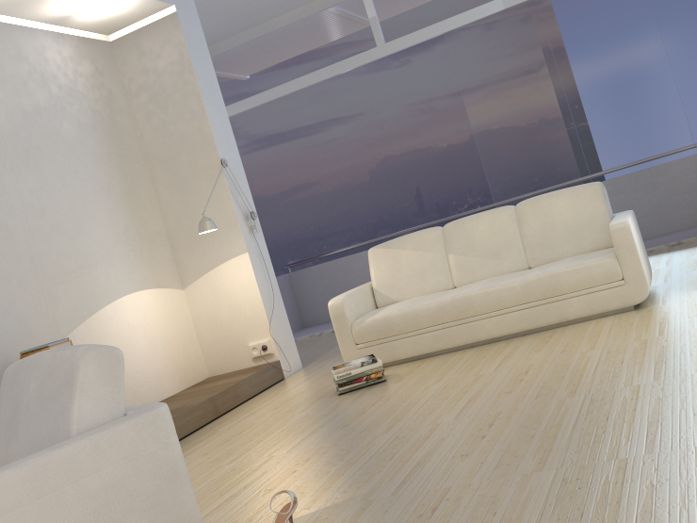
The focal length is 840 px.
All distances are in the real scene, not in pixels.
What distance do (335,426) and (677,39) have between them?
5.51 metres

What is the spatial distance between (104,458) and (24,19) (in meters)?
4.66

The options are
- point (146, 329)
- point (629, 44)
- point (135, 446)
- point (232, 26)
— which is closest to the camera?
point (135, 446)

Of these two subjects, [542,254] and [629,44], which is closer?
[542,254]

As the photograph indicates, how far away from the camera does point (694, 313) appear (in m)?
4.67

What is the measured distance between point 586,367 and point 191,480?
2.05 m

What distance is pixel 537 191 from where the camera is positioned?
8529 mm

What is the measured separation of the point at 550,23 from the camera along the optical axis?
326 inches

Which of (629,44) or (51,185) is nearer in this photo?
(51,185)

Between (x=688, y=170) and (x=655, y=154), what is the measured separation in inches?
13.2

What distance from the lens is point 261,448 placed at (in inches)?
178

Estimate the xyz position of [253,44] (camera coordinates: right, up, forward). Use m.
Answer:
(-1.12, 2.56, 9.78)

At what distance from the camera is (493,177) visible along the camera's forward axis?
28.5 feet

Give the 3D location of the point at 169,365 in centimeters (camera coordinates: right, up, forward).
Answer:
(-144, -83, 673)

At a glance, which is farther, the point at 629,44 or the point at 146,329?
the point at 629,44

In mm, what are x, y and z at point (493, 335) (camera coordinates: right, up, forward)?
(969, -497, 5642)

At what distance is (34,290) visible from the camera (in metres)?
5.60

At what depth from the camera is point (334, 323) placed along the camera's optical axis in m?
6.06

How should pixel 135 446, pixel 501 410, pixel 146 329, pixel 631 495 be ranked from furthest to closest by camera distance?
pixel 146 329 → pixel 501 410 → pixel 135 446 → pixel 631 495

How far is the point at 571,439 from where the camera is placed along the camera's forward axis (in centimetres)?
309

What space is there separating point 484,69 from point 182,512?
22.1 ft

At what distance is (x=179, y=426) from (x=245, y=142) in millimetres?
8501

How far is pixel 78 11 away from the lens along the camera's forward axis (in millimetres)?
6365
